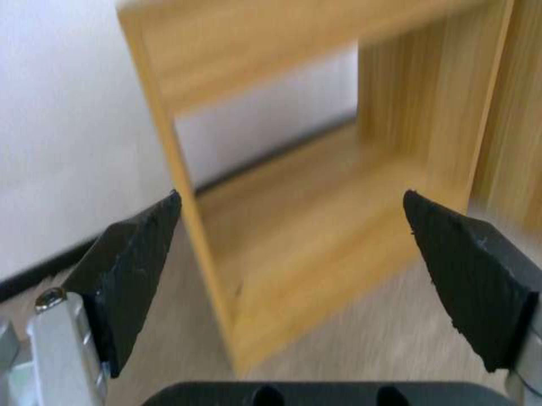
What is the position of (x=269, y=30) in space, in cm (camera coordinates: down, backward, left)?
(-14.2, -29.9, 0.4)

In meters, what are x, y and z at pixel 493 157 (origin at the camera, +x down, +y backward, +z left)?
(-0.077, -0.601, -0.488)

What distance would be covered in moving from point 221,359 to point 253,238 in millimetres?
193

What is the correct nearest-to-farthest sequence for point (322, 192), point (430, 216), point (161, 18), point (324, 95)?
point (430, 216)
point (161, 18)
point (322, 192)
point (324, 95)

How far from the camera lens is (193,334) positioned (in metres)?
0.577

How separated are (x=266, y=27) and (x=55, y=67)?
590 millimetres

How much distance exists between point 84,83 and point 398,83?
2.477 feet

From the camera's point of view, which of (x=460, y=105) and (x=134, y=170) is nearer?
(x=460, y=105)

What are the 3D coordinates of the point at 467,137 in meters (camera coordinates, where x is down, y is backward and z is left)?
(-0.099, -0.544, -0.390)

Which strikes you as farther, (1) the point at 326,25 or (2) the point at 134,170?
(2) the point at 134,170

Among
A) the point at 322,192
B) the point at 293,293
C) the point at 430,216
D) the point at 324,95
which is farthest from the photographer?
the point at 324,95

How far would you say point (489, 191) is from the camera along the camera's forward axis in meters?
0.629

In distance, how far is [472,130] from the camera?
0.530m

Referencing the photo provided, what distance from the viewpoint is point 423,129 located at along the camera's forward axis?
0.630 m

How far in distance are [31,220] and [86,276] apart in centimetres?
85.3

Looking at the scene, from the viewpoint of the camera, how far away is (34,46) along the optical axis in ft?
1.928

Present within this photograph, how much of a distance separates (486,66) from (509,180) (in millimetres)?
222

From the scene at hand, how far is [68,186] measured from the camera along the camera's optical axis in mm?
709

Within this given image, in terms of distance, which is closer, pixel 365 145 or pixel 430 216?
pixel 430 216

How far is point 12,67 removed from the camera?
58.7 centimetres

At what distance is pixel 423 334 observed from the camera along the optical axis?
1.616 ft

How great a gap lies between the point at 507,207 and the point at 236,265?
602mm

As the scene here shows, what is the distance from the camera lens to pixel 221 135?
2.696 ft
